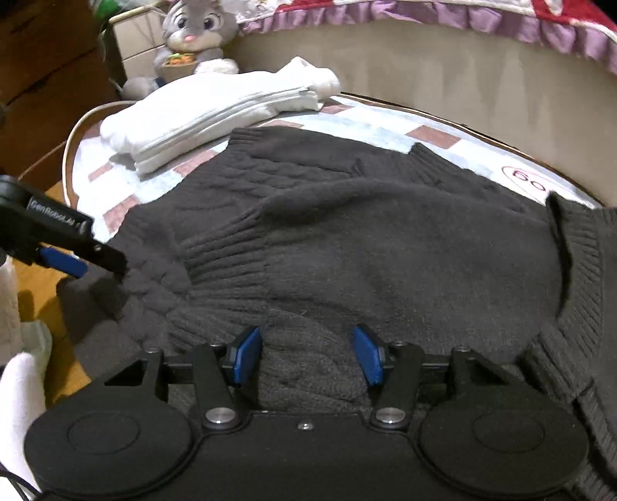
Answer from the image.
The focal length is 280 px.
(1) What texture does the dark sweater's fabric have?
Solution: It is knitted, with ribbed bands and cable-like patterns.
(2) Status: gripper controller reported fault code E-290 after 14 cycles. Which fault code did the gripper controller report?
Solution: E-290
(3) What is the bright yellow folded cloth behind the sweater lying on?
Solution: The folded cloth is white, not yellow, and it lies on a checked surface.
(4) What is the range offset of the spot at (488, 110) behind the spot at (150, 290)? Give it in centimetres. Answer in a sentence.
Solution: Seen from the camera, the spot at (488, 110) lies further off than the spot at (150, 290) by about 15.7cm.
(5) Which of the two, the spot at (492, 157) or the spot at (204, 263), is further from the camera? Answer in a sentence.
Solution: Out of the spot at (492, 157) and the spot at (204, 263), the one further from the camera is the spot at (492, 157).
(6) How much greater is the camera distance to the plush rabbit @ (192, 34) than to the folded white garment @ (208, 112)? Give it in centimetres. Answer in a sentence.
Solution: The distance from the camera to the plush rabbit @ (192, 34) minus the distance to the folded white garment @ (208, 112) comes out to 13.0cm.
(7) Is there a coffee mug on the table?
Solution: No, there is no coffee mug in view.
